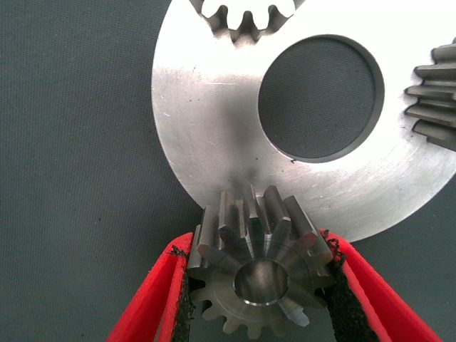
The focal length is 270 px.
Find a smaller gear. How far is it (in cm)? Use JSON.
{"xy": [260, 273], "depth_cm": 8.0}
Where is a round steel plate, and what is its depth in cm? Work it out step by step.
Position in the image: (207, 115)
Edges: (155, 120), (413, 120)
Size in the image = 413 - 155 = 258 px
Real size ≈ 10.6 cm
Distance = focal length · real size / size in the image = 270 · 10.6 / 258 = 11.1 cm
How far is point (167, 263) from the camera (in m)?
0.08
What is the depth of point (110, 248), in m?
0.14
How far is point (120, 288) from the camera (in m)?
0.15
